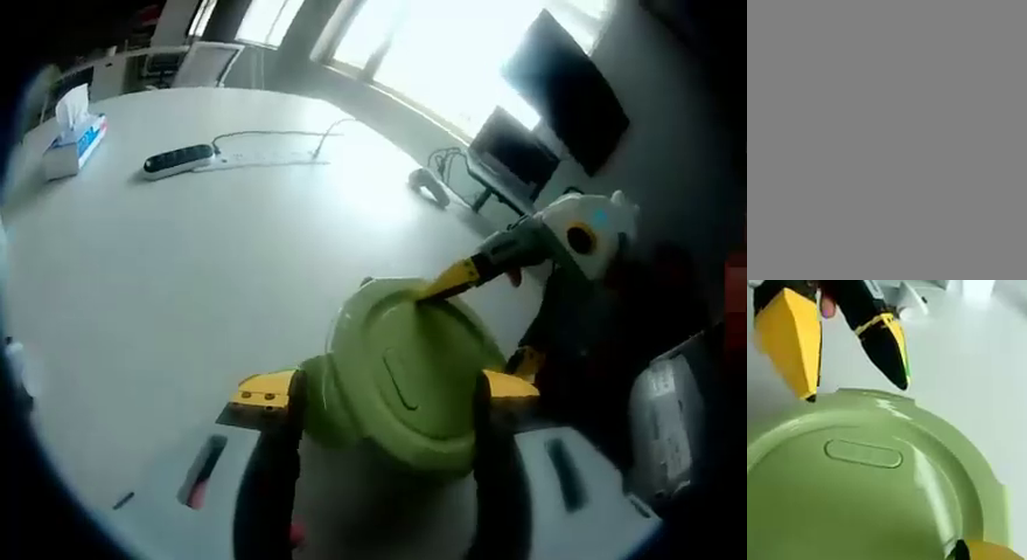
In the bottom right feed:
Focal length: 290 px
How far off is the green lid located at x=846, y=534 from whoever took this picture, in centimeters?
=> 12.8 cm
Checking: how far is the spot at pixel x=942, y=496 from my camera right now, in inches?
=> 5.9 in
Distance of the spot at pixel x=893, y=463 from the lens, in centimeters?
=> 16.2 cm
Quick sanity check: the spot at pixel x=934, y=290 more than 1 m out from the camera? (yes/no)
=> No
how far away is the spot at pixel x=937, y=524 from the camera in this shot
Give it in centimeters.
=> 13.7 cm
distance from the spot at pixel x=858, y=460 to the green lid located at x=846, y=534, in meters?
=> 0.045 m
